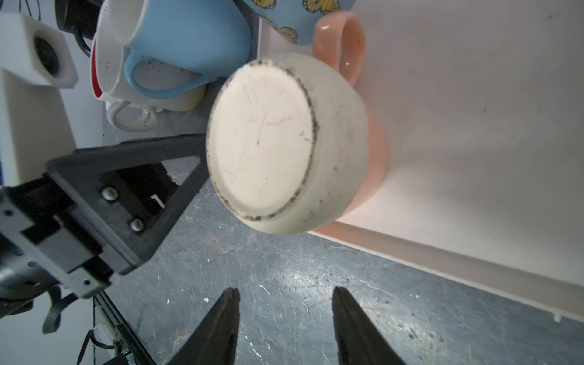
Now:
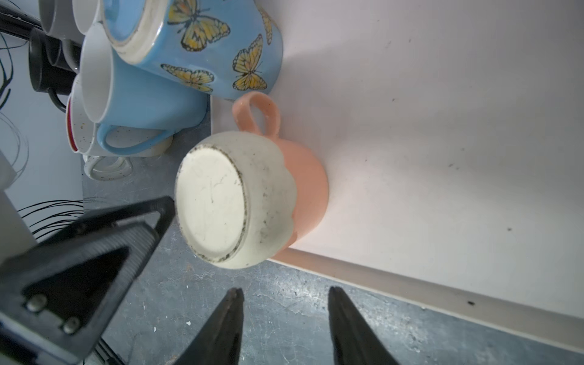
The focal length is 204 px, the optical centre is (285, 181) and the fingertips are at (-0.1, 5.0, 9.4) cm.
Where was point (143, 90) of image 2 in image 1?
[183, 9]
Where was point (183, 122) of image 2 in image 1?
[221, 67]
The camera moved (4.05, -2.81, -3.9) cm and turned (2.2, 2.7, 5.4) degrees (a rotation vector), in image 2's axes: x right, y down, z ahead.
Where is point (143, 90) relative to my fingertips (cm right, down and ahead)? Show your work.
In image 1: (183, 9)
Lens distortion: small
Corrected for the turn = (183, 9) rotated by (-2.2, -2.7, -5.4) degrees = (159, 28)
Parallax in y = 28 - 90 = -62 px
Pixels from centre = 28 - 181 = -153 px
Depth = (focal length * move down - pixels from centre * move ahead) / parallax = (204 * (-2.81) - (-153) * (-3.9)) / (-62) = (-573.24 - 596.7) / (-62) = -1169.94 / (-62) = 18.9 cm
Right of the camera: about -13.2 cm
Down from the camera: about -7.9 cm
Offset = (right, down, depth) - fingertips = (-13.2, -7.9, 18.9) - (-0.1, 5.0, 9.4) = (-13.1, -12.9, 9.5) cm
Between the fingers? no
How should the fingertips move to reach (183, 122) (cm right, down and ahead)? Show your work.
In image 1: (221, 67)
Lens distortion: small
Corrected for the turn = (221, 67) rotated by (-2.2, -2.7, -5.4) degrees = (202, 82)
Parallax in y = 82 - 122 = -40 px
Pixels from centre = 82 - 181 = -99 px
Depth = (focal length * move down - pixels from centre * move ahead) / parallax = (204 * (-2.81) - (-99) * (-3.9)) / (-40) = (-573.24 - 386.1) / (-40) = -959.34 / (-40) = 24.0 cm
Right of the camera: about -12.0 cm
Down from the camera: about -6.5 cm
Offset = (right, down, depth) - fingertips = (-12.0, -6.5, 24.0) - (-0.1, 5.0, 9.4) = (-11.9, -11.5, 14.6) cm
Between the fingers? no
